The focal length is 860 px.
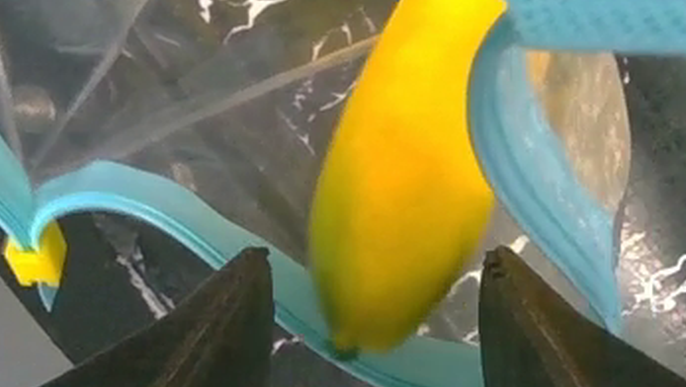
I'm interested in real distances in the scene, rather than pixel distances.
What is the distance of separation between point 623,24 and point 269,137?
0.774ft

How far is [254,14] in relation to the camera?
0.999ft

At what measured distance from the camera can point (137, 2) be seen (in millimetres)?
319

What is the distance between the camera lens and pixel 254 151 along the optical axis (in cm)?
31.9

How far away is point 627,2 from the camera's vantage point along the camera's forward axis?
0.08 metres

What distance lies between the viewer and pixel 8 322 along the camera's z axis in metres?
0.38

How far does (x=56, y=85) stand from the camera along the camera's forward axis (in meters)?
0.34

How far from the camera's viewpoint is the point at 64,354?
374 mm

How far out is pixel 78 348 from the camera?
37.0cm

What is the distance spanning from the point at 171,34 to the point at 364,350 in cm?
20.1

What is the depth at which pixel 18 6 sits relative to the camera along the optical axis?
331 millimetres

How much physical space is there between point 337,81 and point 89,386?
22.1 centimetres

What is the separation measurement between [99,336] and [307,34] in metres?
0.16

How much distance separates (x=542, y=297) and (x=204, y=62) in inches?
8.83

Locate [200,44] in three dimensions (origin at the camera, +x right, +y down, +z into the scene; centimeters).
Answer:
(-5.2, -5.5, 31.5)

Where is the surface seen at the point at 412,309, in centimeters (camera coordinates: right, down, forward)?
(1.2, 1.9, 14.2)

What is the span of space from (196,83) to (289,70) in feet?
0.13

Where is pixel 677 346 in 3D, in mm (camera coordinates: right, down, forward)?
(111, 51, 281)
